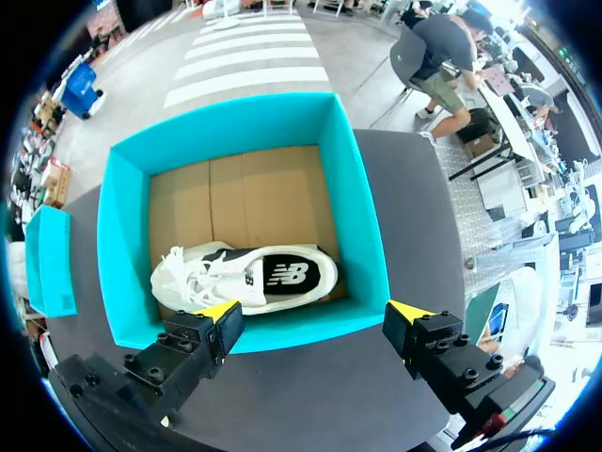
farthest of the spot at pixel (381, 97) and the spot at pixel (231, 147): the spot at pixel (381, 97)
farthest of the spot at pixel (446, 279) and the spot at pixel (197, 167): the spot at pixel (446, 279)
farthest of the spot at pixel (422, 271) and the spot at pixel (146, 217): the spot at pixel (422, 271)
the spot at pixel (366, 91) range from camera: 143 centimeters
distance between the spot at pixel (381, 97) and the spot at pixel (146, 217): 192 centimeters
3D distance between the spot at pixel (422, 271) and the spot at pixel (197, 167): 50 centimeters
